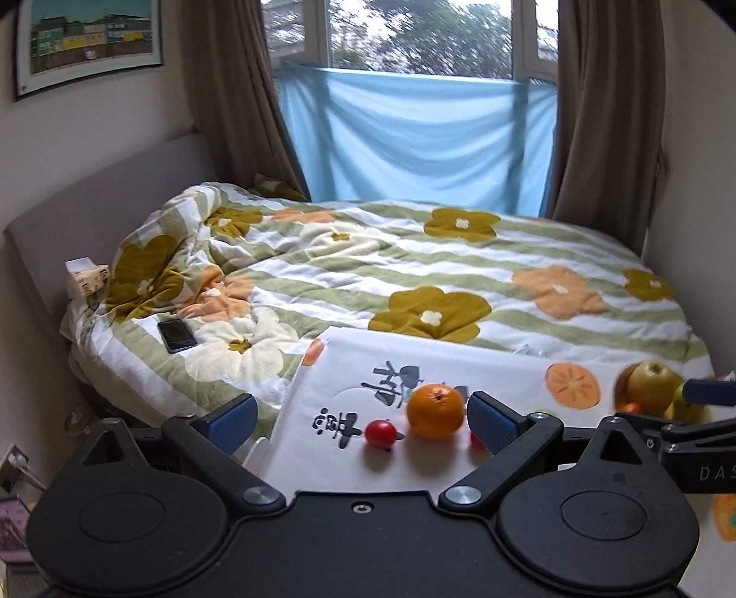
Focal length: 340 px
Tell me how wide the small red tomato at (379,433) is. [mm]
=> It measures about 32mm.
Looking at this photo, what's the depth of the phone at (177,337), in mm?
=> Depth: 777mm.
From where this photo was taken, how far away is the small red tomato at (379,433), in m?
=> I'd say 0.328m.
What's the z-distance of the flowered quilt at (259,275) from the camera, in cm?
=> It's about 100.6cm away.
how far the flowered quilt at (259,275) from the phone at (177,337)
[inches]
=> Roughly 12.9in in a straight line.
